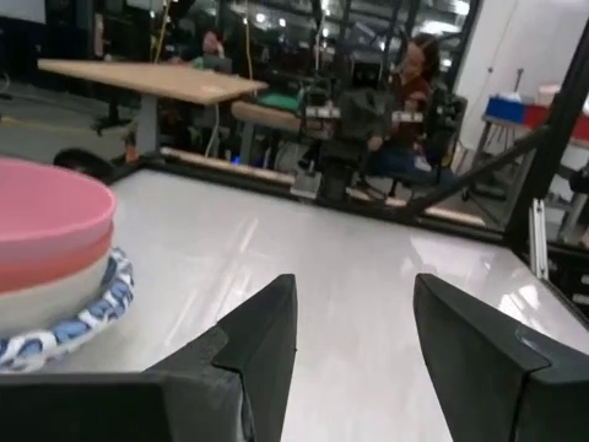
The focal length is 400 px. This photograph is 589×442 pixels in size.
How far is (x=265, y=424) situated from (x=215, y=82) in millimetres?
2810

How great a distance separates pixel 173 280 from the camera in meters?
0.428

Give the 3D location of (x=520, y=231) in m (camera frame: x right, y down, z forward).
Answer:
(0.458, 0.021, 0.772)

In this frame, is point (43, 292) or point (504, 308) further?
point (504, 308)

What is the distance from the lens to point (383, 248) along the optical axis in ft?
2.122

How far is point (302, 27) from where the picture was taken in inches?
169.67

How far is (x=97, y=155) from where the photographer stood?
68.0 cm

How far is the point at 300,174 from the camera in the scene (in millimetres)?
835

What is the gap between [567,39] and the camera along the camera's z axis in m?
4.164

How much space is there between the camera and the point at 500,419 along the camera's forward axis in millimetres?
62

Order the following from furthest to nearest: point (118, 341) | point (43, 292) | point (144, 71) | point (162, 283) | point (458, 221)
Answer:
point (144, 71), point (458, 221), point (162, 283), point (118, 341), point (43, 292)

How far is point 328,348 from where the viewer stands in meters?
0.370

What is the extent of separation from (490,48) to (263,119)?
3.597 metres

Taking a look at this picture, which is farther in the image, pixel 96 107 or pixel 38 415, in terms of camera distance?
pixel 96 107

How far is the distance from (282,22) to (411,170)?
8.717 ft

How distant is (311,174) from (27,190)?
0.559m

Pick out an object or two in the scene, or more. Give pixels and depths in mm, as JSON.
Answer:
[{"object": "pink bowl", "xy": [7, 215], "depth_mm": 339}]

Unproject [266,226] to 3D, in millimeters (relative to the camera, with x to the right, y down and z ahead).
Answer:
(-42, 9, 632)
